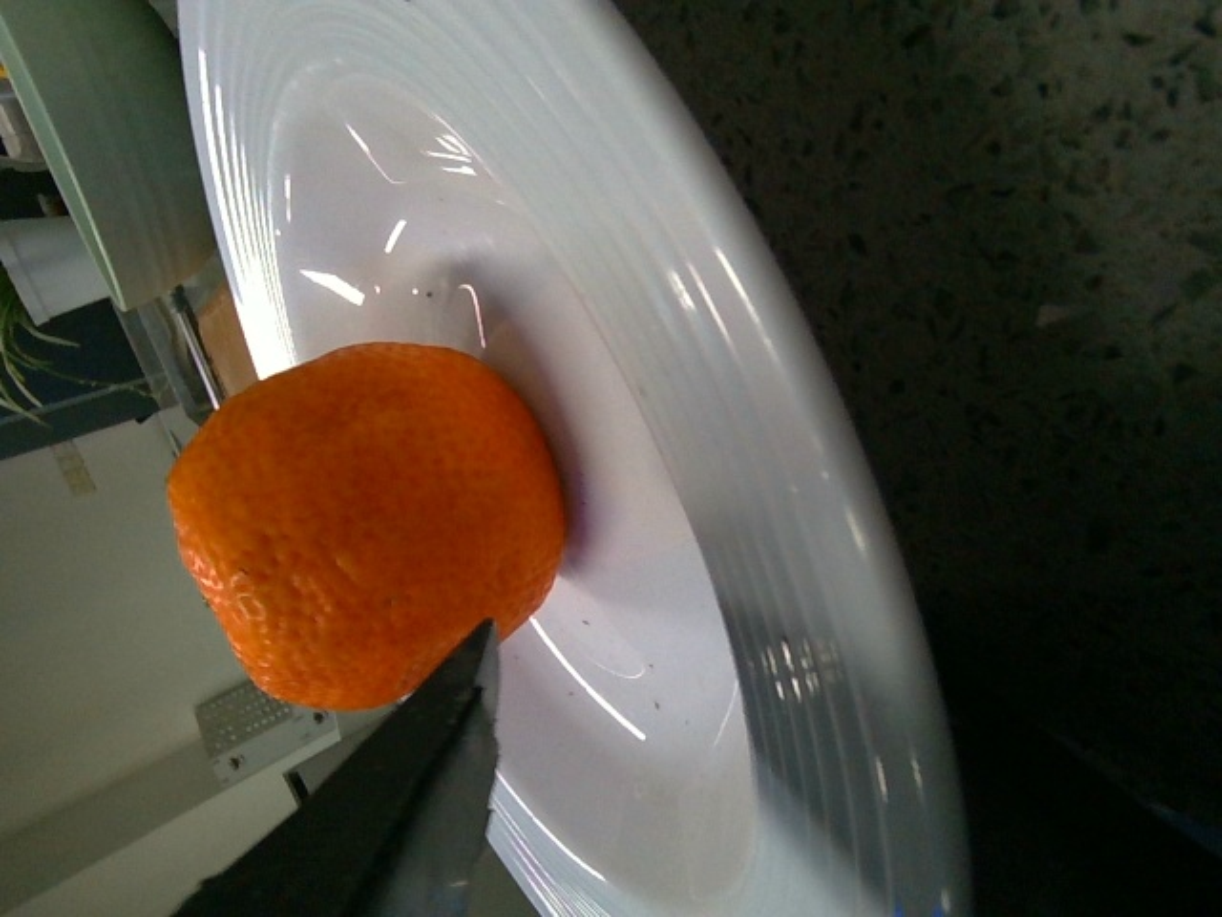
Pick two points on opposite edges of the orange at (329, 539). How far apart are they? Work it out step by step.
Physical span ≈ 6.4 cm
Opposite edges: (211, 606), (535, 423)
Apparent span = √((535 - 211)² + (606 - 423)²) = 372 px
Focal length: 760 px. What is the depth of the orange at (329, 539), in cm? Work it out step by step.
Distance = focal length · physical span / apparent span = 760 · 6.4 / 372 = 13.1 cm
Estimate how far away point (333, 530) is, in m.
0.12
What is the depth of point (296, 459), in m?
0.12
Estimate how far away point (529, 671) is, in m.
0.19
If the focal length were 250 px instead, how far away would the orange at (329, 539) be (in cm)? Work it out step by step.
Distance = focal length · physical span / apparent span = 250 · 6.4 / 372 = 4.3 cm
